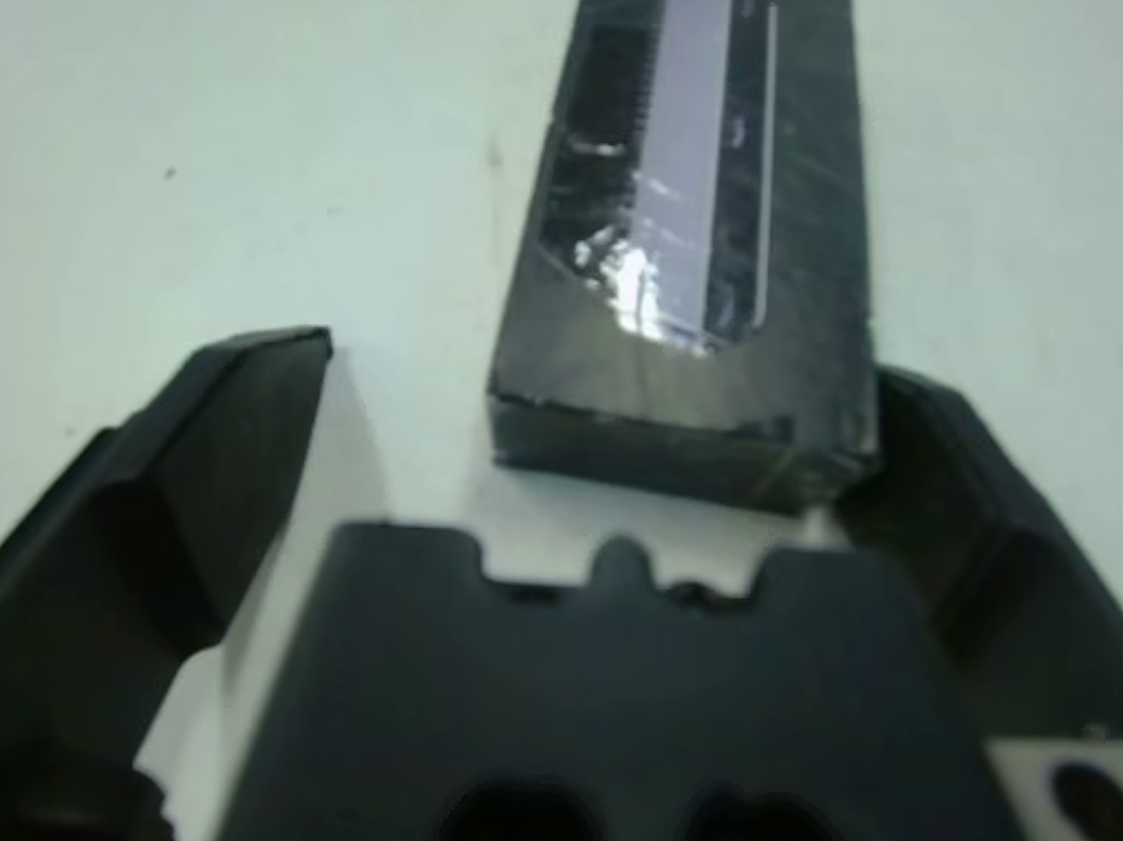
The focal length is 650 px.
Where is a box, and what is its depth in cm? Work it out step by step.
Pixel: (685, 347)
Opposite edges: (535, 191), (866, 249)
Span in pixels = √((866 − 535)² + (249 − 191)²) = 336 px
True span ≈ 5.6 cm
Depth = focal length × true span / span in pixels = 650 × 5.6 / 336 = 10.8 cm
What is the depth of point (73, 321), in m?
0.120
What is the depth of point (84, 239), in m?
0.126
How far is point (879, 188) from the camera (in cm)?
14.2
